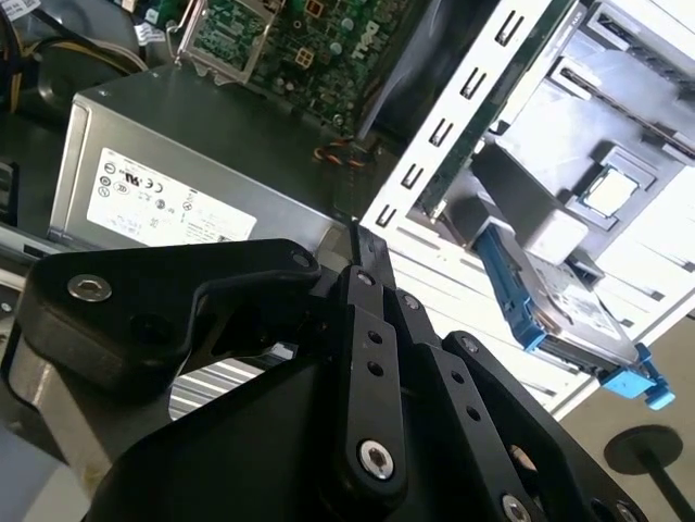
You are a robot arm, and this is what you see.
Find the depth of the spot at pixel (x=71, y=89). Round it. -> 13 inches.
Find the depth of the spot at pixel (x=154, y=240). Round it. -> 9 inches.
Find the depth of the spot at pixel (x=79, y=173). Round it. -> 8 inches.
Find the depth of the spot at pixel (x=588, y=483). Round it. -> 3 inches.
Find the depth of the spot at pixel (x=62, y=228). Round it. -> 9 inches.
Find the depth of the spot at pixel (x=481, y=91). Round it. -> 7 inches.
